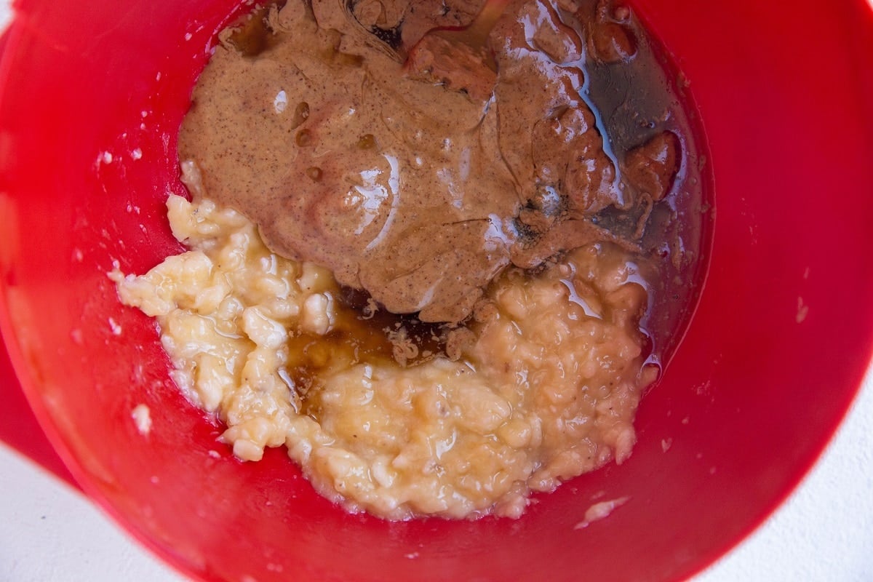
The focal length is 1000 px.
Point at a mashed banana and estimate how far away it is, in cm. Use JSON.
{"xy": [390, 409], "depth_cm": 23.6}
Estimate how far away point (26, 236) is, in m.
0.198
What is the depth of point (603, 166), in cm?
24.7
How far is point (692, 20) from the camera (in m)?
0.243
